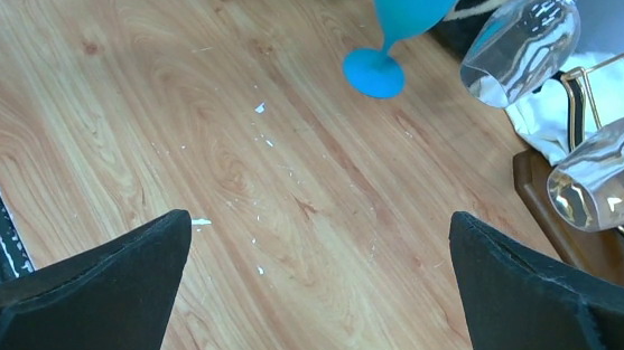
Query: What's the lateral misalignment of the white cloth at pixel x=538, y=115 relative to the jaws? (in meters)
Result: Right 0.244 metres
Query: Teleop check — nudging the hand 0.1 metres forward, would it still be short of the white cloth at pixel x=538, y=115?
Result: Yep
